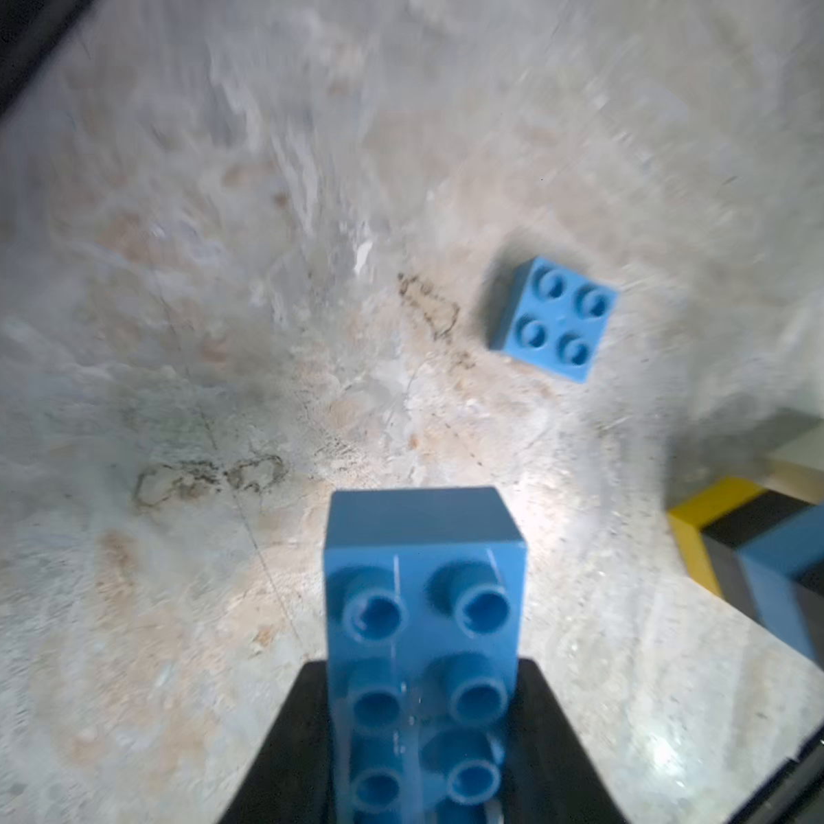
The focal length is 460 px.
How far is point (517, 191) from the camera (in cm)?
16.9
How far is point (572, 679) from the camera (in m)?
0.197
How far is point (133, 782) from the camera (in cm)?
18.3
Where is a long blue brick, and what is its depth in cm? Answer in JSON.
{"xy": [424, 570], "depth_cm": 6.6}
